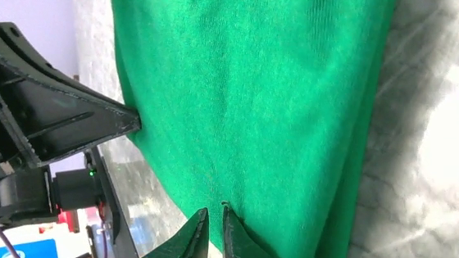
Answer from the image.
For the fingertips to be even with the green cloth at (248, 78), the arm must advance 0.02 metres.
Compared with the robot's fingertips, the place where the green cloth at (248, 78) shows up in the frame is higher.
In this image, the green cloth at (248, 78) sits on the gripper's right.
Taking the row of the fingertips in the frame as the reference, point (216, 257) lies below it.
